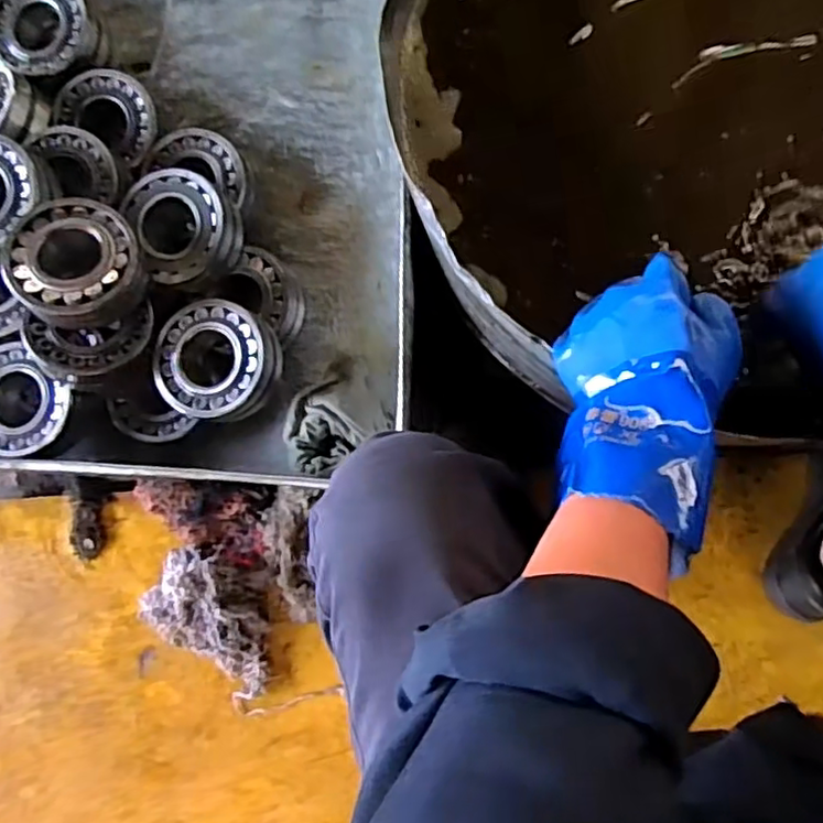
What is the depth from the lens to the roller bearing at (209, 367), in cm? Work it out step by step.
Edge pixels: (152, 360), (282, 359)
Actual span across the line of sight ~ 12.4 cm
Span in pixels = sqrt((282 - 152)**2 + (360 - 359)**2) = 130 px
Focal length ~ 700 px
Depth = focal length * actual span / span in pixels = 700 * 12.4 / 130 = 66.8 cm
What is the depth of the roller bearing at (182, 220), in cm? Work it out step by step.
Edge pixels: (120, 213), (239, 213)
Actual span across the line of sight ~ 11.4 cm
Span in pixels = 239 - 120 = 119 px
Depth = focal length * actual span / span in pixels = 700 * 11.4 / 119 = 67.1 cm
